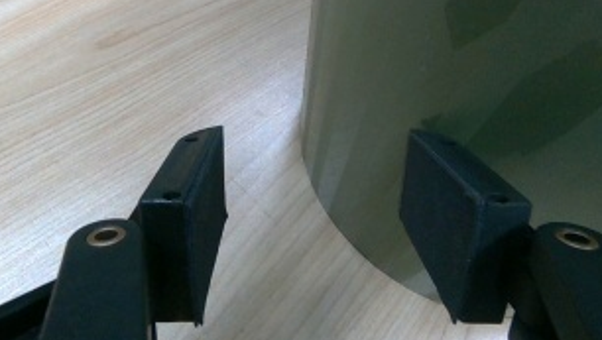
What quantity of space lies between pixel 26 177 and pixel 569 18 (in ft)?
0.64

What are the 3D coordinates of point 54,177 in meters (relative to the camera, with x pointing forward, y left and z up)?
(0.178, 0.107, -0.003)

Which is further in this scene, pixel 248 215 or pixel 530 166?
pixel 248 215

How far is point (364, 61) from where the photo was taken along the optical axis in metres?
0.12

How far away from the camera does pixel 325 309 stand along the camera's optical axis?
0.17m

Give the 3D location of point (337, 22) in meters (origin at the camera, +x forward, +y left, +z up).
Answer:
(0.125, -0.011, 0.044)

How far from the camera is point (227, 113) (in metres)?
0.21

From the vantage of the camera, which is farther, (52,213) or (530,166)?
(52,213)

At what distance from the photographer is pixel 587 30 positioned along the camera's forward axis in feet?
0.27

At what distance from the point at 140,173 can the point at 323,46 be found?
3.94 inches

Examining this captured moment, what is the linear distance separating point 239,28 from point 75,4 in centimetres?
9.2

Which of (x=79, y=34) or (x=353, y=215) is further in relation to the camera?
(x=79, y=34)

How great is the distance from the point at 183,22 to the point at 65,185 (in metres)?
0.11

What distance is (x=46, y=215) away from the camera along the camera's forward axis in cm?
17.0

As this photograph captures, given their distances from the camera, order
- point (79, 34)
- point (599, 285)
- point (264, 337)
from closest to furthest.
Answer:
1. point (599, 285)
2. point (264, 337)
3. point (79, 34)

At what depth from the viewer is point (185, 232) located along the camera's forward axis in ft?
0.25

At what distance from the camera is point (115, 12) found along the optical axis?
8.99 inches

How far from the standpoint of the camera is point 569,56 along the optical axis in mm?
87

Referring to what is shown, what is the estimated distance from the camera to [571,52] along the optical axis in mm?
86

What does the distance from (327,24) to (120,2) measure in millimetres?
158

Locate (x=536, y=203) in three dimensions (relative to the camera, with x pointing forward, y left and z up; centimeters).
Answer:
(9.9, -5.2, -0.7)

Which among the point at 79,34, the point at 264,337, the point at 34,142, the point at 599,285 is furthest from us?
the point at 79,34

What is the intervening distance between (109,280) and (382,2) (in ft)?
0.28
